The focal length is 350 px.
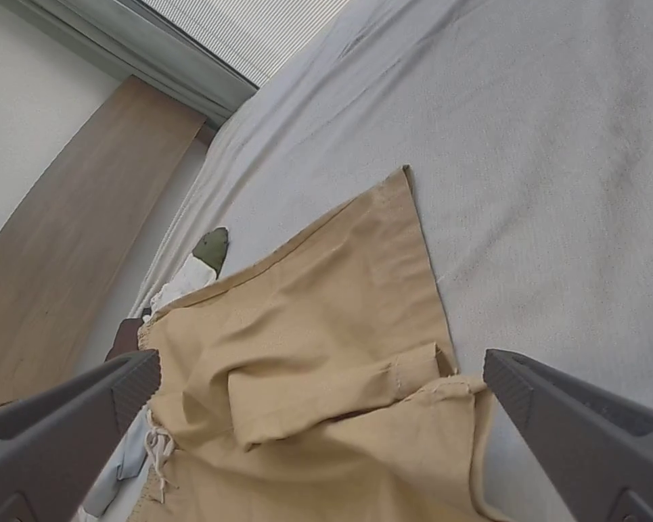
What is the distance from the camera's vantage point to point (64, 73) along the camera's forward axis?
1.094 meters

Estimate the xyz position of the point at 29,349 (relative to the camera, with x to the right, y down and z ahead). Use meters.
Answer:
(-0.836, 0.296, 0.830)

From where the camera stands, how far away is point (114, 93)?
1.166 m

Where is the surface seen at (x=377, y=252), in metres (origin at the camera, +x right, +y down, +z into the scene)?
(0.039, -0.006, 0.270)

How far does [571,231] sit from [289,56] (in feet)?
4.331

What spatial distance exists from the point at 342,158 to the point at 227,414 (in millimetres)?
296

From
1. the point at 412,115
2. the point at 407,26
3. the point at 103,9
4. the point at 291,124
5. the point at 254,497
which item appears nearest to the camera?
the point at 254,497

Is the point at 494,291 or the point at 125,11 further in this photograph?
the point at 125,11

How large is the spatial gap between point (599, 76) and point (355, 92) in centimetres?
35.1

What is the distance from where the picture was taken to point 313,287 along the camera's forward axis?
12.43 inches

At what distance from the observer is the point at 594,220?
0.154m

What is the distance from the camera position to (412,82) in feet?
1.166

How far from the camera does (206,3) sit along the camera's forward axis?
1060 mm

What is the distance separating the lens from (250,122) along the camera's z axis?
962 mm

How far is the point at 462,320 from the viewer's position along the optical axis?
0.653ft

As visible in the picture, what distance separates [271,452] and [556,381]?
8.46 inches

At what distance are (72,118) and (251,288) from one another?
1.249 metres

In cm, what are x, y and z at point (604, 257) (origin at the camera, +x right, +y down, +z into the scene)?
(13.2, 0.5, 14.4)

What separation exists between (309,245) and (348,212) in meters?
0.064

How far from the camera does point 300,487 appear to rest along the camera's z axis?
0.235m

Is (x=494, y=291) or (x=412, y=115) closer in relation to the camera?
(x=494, y=291)

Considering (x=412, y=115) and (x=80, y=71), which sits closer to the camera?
(x=412, y=115)

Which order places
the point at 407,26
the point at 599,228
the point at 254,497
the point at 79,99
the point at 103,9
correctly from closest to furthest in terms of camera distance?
the point at 599,228 → the point at 254,497 → the point at 407,26 → the point at 103,9 → the point at 79,99
